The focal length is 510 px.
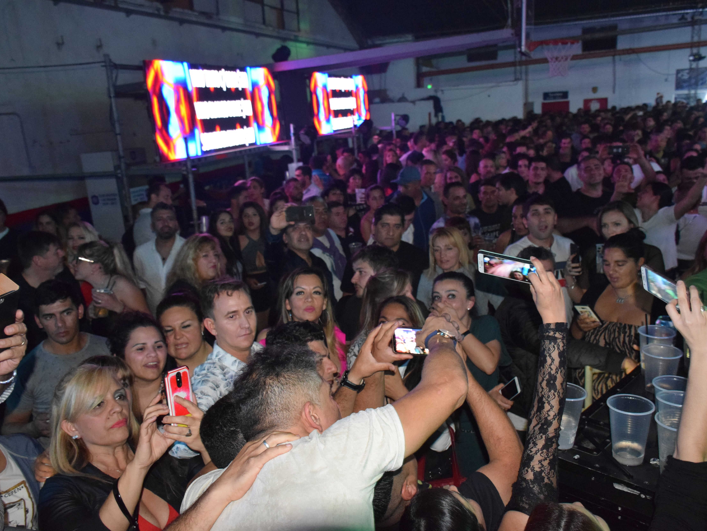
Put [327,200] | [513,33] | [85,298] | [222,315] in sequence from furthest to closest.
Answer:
[513,33], [327,200], [85,298], [222,315]

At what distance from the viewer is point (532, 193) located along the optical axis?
15.2 ft

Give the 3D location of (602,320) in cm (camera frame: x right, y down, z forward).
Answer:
(139, 31, 284)

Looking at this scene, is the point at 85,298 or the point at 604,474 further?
the point at 85,298

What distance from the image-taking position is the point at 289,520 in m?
1.13

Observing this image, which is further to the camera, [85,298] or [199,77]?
[199,77]

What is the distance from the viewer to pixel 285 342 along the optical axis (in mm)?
2005

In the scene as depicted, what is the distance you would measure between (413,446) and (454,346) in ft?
1.45

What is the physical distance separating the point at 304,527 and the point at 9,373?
1.20 meters

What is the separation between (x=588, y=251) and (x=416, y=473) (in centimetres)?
279

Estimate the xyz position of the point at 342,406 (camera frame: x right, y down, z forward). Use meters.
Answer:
(-0.04, 0.51, 1.82)

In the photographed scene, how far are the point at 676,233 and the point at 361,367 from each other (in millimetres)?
4536

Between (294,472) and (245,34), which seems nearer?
(294,472)

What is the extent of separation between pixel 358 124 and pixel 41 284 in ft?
36.6

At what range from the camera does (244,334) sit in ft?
8.00

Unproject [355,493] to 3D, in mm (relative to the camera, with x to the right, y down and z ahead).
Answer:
(5, 522, 1165)

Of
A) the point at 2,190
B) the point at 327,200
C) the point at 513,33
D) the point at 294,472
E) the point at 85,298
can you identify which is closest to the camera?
the point at 294,472

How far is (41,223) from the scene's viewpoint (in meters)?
4.74

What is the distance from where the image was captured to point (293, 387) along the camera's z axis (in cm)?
140

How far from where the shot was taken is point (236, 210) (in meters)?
5.60

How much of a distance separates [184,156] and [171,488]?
506 cm

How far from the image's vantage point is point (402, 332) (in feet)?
5.80

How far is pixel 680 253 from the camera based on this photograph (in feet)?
15.2
